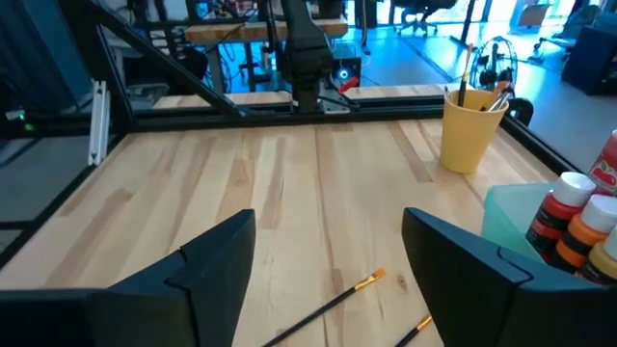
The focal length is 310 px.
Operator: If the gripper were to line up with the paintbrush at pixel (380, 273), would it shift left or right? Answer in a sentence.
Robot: The side of the gripper that the paintbrush at pixel (380, 273) is on is the right.
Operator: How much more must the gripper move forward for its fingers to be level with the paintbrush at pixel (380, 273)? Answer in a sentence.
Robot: The paintbrush at pixel (380, 273) lies ahead of the gripper tips, along the gripper axis, by 17.7 cm.
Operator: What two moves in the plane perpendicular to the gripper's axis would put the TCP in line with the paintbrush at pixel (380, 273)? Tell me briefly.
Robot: Shift 6.8 cm right and 16.3 cm down.
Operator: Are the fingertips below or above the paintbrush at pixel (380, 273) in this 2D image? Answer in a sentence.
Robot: The fingertips appear above the paintbrush at pixel (380, 273) in the 2D image.
